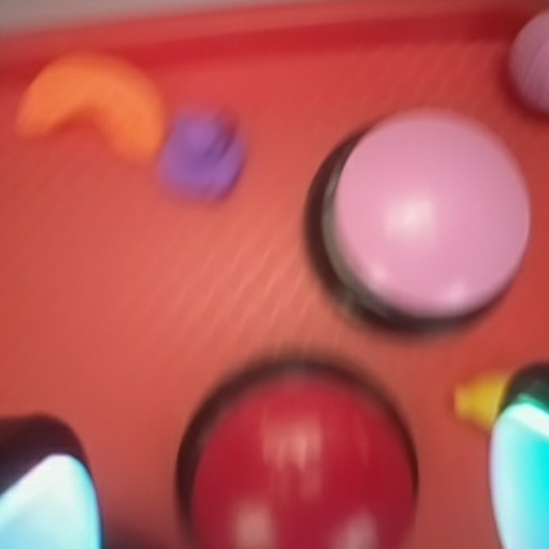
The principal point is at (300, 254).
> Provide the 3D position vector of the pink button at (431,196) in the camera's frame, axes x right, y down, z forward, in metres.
0.046, -0.020, 0.190
